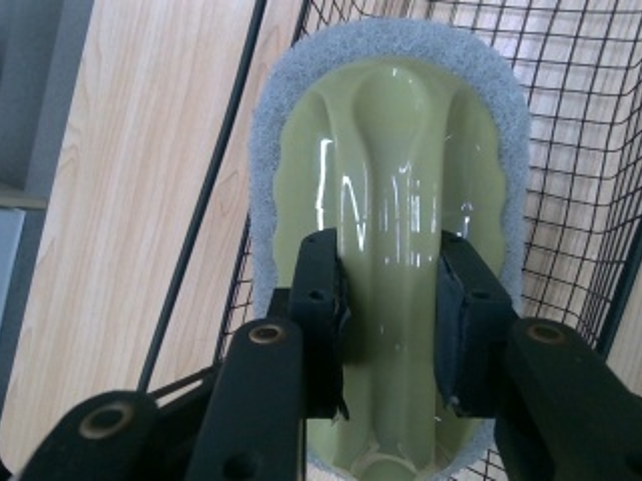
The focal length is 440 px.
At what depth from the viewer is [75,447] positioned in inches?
2.06

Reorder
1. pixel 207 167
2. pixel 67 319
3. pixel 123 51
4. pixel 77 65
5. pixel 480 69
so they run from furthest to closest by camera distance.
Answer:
pixel 77 65
pixel 67 319
pixel 123 51
pixel 207 167
pixel 480 69

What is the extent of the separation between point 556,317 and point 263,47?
9.45 inches

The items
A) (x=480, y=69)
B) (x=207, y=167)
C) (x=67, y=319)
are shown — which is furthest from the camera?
(x=67, y=319)

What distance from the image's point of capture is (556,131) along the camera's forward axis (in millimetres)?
211

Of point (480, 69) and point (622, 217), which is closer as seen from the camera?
point (480, 69)

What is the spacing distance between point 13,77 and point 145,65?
4.591 ft

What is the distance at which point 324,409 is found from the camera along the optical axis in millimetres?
81

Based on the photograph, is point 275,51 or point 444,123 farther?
point 275,51

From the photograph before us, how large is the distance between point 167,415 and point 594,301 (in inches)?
7.98

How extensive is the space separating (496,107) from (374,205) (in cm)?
5.3

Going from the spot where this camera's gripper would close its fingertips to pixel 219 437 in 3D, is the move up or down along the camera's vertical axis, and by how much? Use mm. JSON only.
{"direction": "down", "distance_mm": 16}

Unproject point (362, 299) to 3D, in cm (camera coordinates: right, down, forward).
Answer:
(0.9, 1.2, 9.1)

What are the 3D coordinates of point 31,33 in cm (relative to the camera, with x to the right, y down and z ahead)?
(-88.9, -63.8, 136.3)

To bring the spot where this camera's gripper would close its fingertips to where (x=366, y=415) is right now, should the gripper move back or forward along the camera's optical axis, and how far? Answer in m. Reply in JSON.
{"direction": "back", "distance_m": 0.021}

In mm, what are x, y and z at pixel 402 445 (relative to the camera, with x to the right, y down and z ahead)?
(17, 43, 91)

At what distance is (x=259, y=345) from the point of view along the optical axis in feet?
0.23

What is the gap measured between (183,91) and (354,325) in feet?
0.93

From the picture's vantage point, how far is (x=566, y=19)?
210 mm

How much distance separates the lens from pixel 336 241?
9.5cm

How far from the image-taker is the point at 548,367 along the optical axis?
2.42 inches

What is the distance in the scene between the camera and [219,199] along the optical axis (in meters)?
0.30

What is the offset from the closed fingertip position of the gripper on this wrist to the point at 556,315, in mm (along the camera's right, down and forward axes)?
(102, 29, 96)

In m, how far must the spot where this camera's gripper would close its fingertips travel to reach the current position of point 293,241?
0.02

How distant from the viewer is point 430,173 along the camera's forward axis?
0.291 ft

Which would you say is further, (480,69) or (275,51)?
(275,51)

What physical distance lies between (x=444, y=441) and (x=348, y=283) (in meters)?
0.04
